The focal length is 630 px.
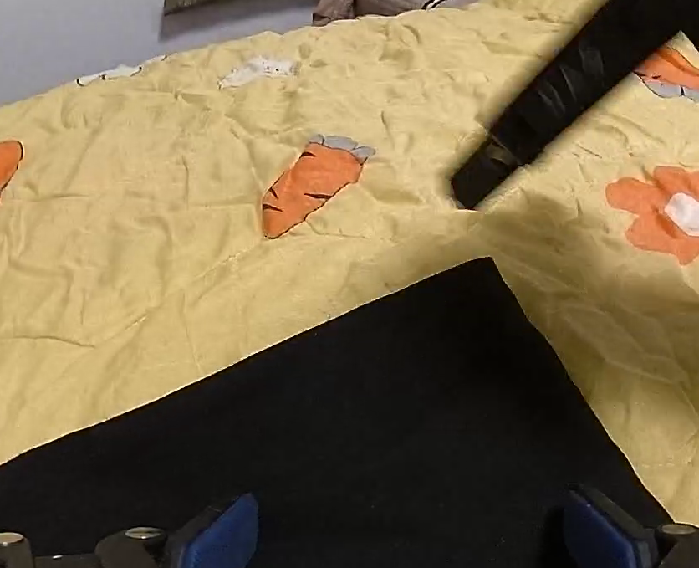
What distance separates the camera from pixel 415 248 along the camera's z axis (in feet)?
0.874

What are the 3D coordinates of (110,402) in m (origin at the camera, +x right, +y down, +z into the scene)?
(-0.086, 0.040, 0.210)

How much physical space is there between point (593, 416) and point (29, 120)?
1.748 ft

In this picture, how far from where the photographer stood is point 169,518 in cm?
14.7

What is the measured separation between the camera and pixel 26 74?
111.6cm

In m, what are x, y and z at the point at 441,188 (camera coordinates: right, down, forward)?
(0.045, -0.048, 0.306)

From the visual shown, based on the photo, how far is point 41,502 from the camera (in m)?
0.150

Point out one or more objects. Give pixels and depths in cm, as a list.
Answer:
- yellow bedspread [126,262]: 28.4 cm
- black pants [377,421]: 17.4 cm

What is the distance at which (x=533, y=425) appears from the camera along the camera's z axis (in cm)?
17.0

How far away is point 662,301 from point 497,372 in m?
0.086

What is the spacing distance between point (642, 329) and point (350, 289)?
0.113 meters

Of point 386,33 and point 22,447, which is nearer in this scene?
point 22,447

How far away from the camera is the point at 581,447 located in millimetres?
161

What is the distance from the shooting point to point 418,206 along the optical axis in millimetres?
294

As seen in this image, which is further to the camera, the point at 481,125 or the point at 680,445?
the point at 481,125

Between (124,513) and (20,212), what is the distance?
0.269 metres

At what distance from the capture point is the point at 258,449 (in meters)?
0.165

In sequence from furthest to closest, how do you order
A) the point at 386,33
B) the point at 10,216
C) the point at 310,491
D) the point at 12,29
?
1. the point at 12,29
2. the point at 386,33
3. the point at 10,216
4. the point at 310,491
